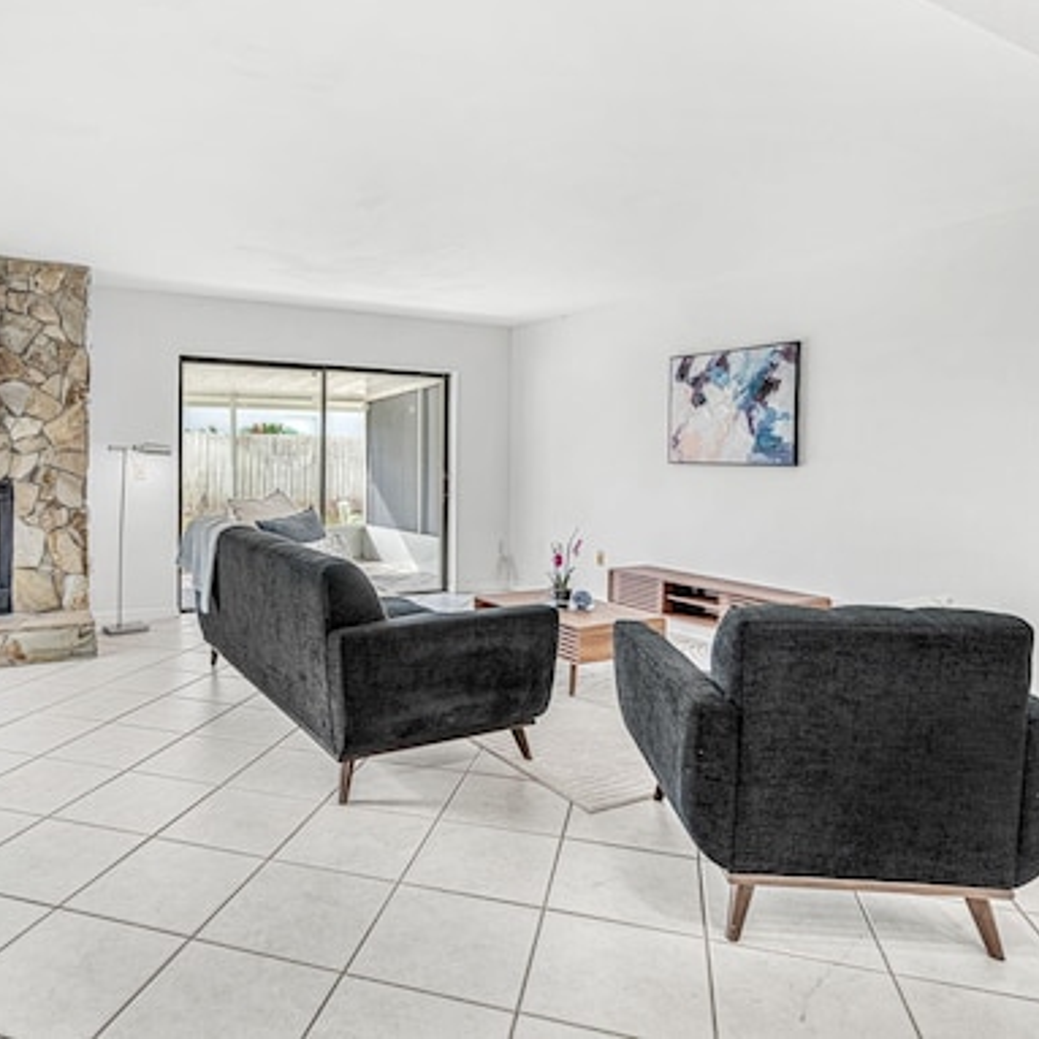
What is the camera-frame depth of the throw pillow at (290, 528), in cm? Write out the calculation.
Opposite edges: (260, 529), (319, 515)
Actual size across the line of sight ~ 35.7 cm
Size in the image = sqrt((319 - 260)**2 + (529 - 515)**2) = 61 px
Focal length ~ 810 px
Distance from the camera = focal length * actual size / size in the image = 810 * 35.7 / 61 = 474.0 cm
